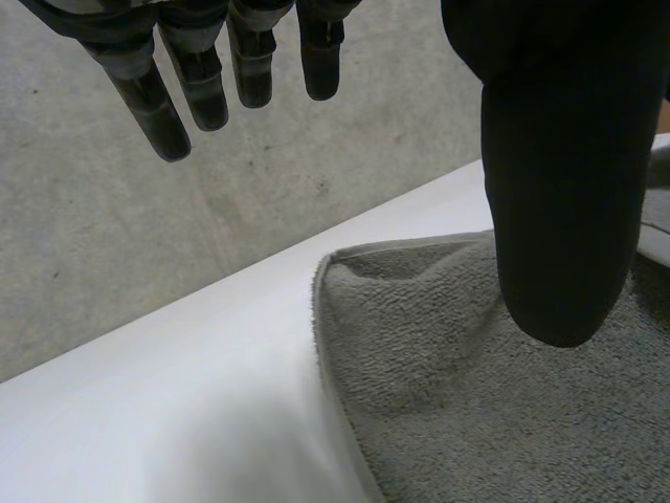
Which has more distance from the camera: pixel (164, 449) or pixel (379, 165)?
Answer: Pixel (379, 165)
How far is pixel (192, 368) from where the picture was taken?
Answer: 0.385 m
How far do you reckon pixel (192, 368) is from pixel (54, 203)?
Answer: 0.318 m
